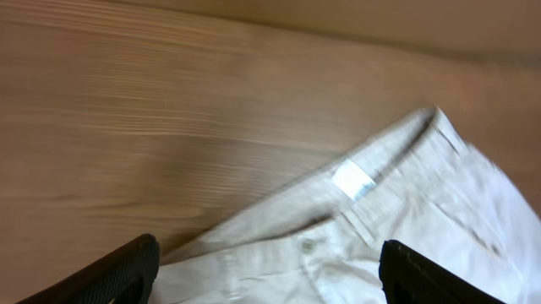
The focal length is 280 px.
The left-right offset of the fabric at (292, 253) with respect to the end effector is one inch right.
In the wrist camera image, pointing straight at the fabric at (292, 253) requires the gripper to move down.
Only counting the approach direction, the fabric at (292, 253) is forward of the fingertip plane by seven inches.
